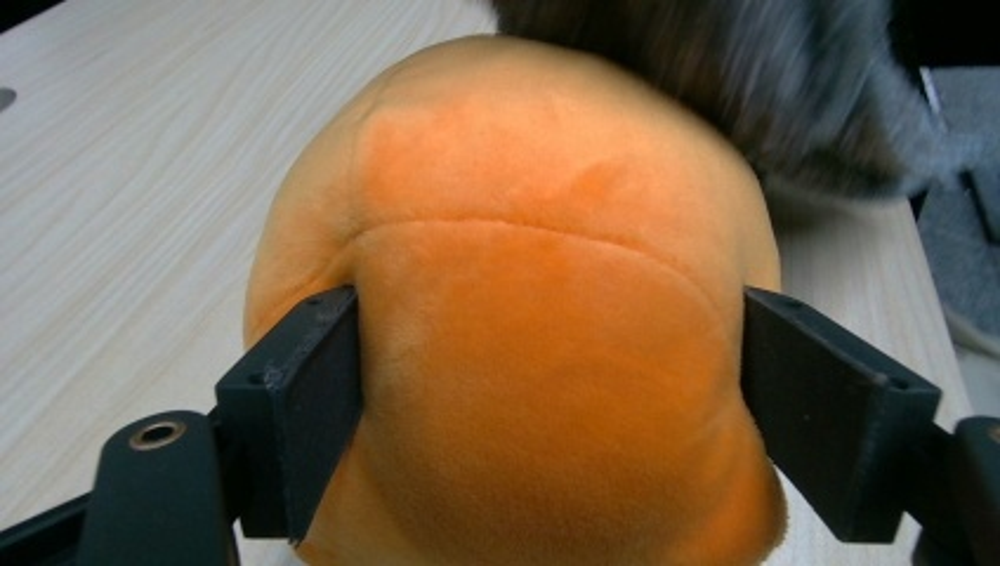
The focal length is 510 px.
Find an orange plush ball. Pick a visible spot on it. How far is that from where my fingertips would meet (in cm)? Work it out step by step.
Where the fingertips would meet: pixel (543, 317), depth ≈ 11.4 cm
Orange plush ball: pixel (531, 319), depth ≈ 7.4 cm
Ahead = object depth - fingertip depth = 7.4 - 11.4 = -4.0 cm
Right of the fingertips ≈ -0.5 cm
Down from the fingertips ≈ -0.2 cm
Straight-line distance = √(ahead² + right² + down²) = √((-4.0)² + (-0.5)² + (-0.2)²) = 4.0 cm
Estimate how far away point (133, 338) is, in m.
0.19
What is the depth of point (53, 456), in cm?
16.4
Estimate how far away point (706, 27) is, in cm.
11.0
